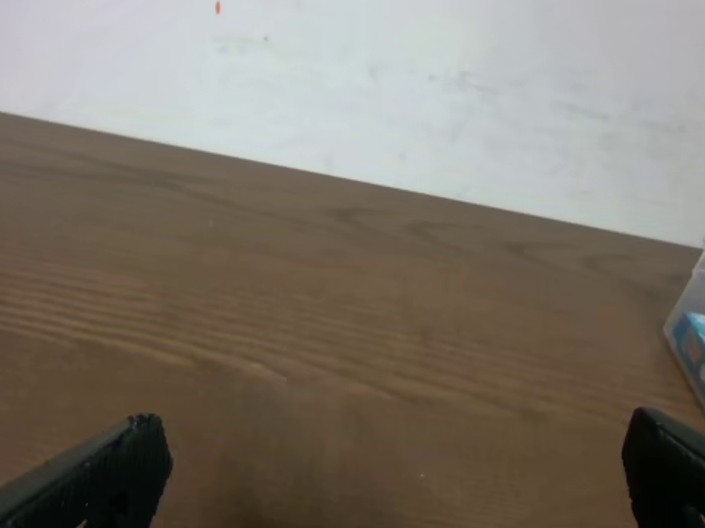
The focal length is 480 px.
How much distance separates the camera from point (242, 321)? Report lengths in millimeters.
~368 mm
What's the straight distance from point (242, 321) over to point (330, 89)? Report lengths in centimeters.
~31.1 cm
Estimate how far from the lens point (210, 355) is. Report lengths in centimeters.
~33.4 cm
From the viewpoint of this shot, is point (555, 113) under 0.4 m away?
no
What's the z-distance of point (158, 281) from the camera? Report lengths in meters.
~0.392 m
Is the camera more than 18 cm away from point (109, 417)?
yes
